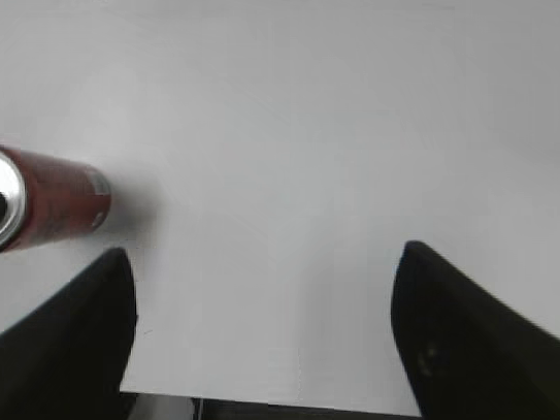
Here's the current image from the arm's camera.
- distance from pixel (462, 161) to pixel (270, 81), in centimeters?
- 15.6 centimetres.
- What is the depth value of pixel (270, 81), in centimeters?
- 37.4 centimetres.
- Kindly provide the distance between pixel (332, 378) and pixel (268, 37). (in centimeters)
- 25.4 centimetres.
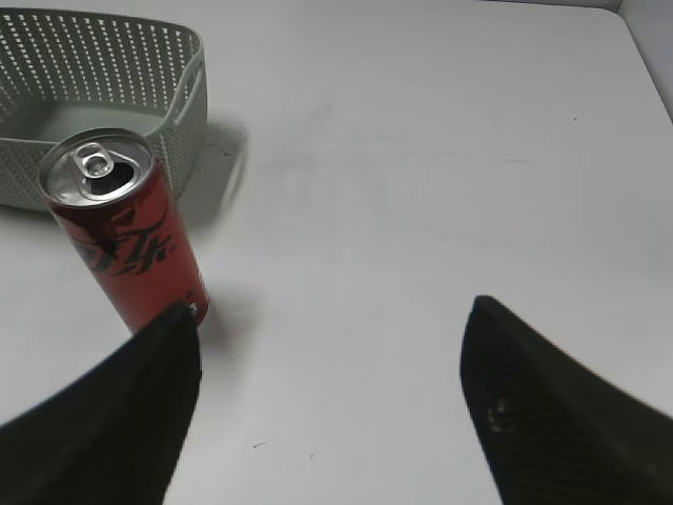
- distance from pixel (5, 87) to pixel (293, 110), in centimeters?
- 24.7 centimetres.
- What is the depth value of pixel (373, 379), in centimeters?
- 31.5 centimetres.
- Kindly provide the distance between pixel (166, 374) and pixel (619, 395). (in centimeters)
- 7.8 centimetres.
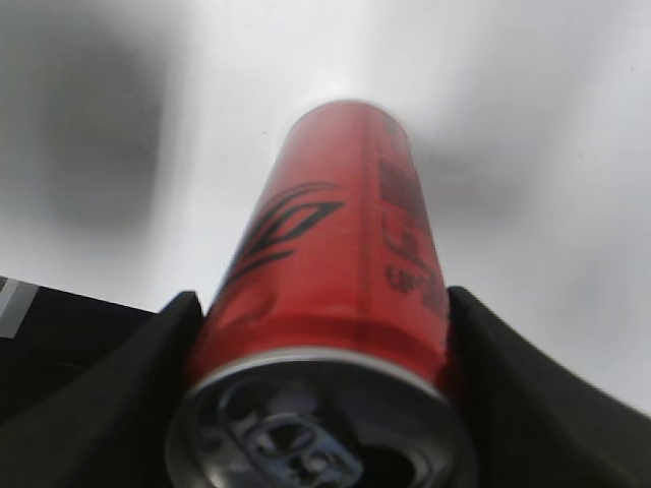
- distance from pixel (114, 179) to pixel (44, 197), in centimeters?
- 3.6 centimetres.
- What is the depth value of pixel (114, 179), in centimeters?
- 21.7 centimetres.
- Kindly provide the distance between pixel (434, 57) and pixel (493, 196). (in centimeters)
- 6.4 centimetres.
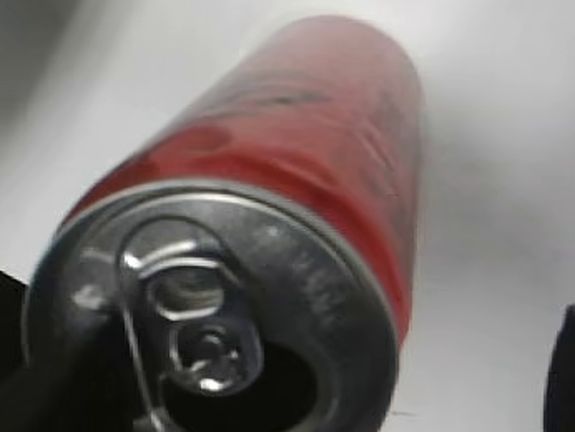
- distance from pixel (542, 356) to pixel (37, 402), in centimeters?
- 20.4 centimetres.
- What is the depth value of pixel (542, 356), in centimeters?
- 26.2 centimetres.
- Kindly provide the distance between pixel (545, 284) and pixel (467, 288). (in centimeters)
- 2.4 centimetres.
